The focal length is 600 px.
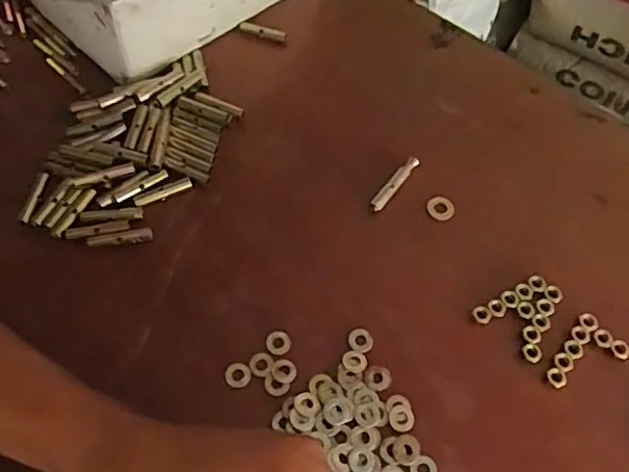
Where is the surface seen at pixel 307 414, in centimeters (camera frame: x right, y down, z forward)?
(-0.4, 9.1, 31.0)

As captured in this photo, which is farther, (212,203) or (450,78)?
(450,78)

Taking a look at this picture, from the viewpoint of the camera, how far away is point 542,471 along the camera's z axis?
29.9 cm

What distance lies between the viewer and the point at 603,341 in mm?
334

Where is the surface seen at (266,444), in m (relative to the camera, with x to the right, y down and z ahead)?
(-0.019, 0.085, 0.246)

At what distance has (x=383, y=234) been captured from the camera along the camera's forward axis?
370 mm

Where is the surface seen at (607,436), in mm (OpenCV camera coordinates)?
(150, 103, 309)

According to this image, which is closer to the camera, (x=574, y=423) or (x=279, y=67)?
(x=574, y=423)

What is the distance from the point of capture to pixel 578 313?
13.45 inches

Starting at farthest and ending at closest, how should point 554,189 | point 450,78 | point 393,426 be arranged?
point 450,78
point 554,189
point 393,426

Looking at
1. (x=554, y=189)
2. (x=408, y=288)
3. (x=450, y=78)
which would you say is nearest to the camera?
(x=408, y=288)

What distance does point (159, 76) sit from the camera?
40.3cm

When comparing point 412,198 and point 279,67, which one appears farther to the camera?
point 279,67

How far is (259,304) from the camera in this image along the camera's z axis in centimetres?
34.2

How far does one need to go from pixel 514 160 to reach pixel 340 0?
0.195 meters

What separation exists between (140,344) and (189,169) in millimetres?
114

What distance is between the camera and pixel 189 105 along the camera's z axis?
0.401 metres

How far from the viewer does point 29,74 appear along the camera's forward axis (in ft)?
1.374

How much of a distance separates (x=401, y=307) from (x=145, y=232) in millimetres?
158

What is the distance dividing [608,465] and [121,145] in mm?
327

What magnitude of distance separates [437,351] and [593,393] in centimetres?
8.3

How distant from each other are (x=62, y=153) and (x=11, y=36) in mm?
125

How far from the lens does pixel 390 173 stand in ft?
1.266
